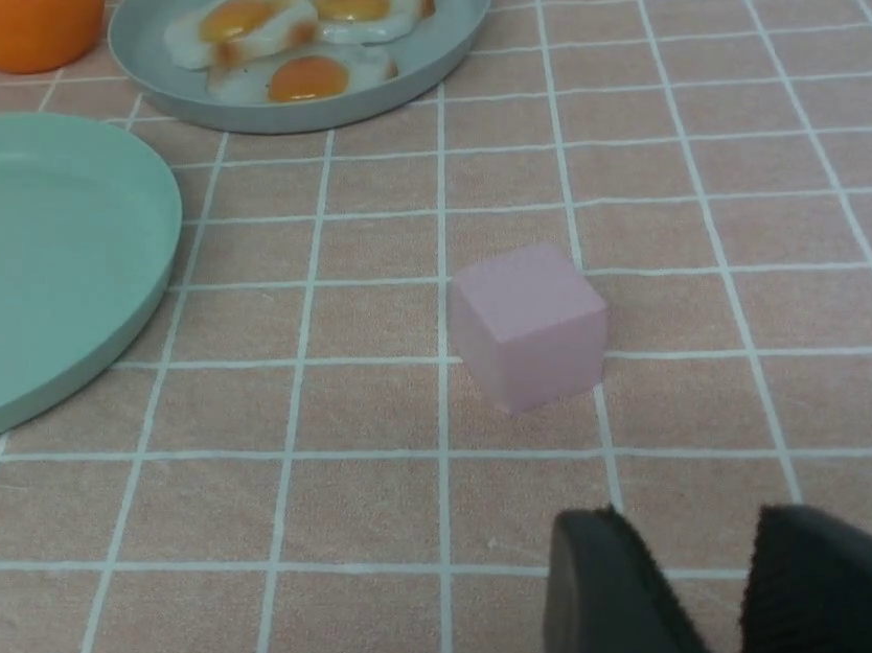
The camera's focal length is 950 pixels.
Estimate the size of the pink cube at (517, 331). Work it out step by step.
Actual size ~ 5.0 cm
Endpoints: (456, 352), (605, 302)
Size in pixels = sqrt((605 - 456)**2 + (352 - 302)**2) = 157 px
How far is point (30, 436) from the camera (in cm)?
31.2
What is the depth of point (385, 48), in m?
0.456
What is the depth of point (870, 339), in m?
0.296
